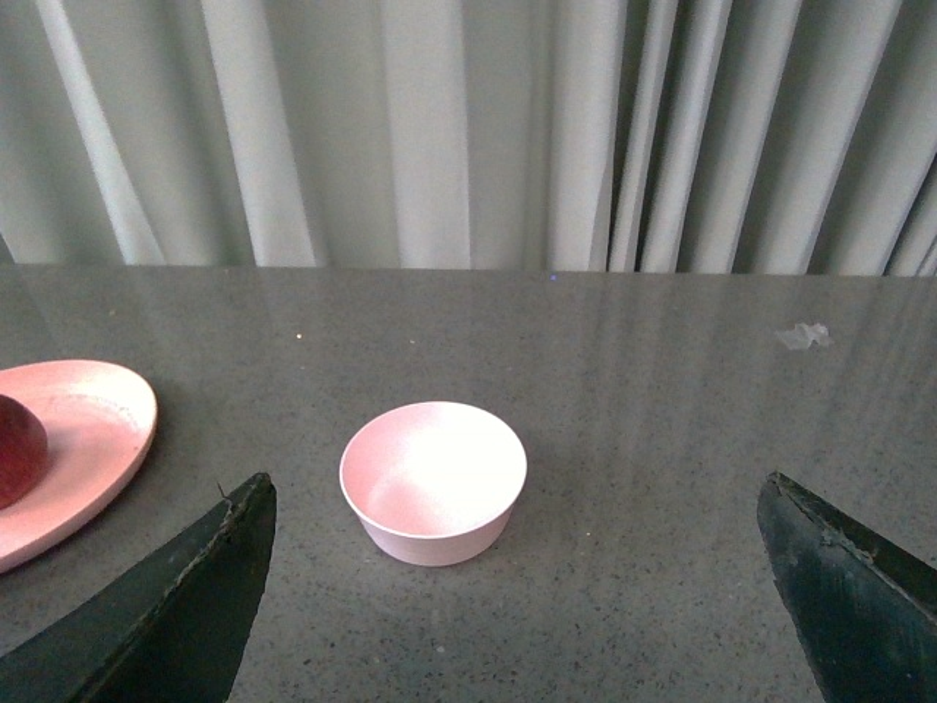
Estimate how far the bowl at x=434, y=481 sits to the left or right of the gripper tips.
3.4 cm left
What is the remaining forward travel for the fingers to reach the apple?
23.6 cm
By how much, and which way, is the apple off to the side of the gripper?
31.9 cm left
How far is the bowl beyond where the jaws currently end, along the gripper axis?
24.7 cm
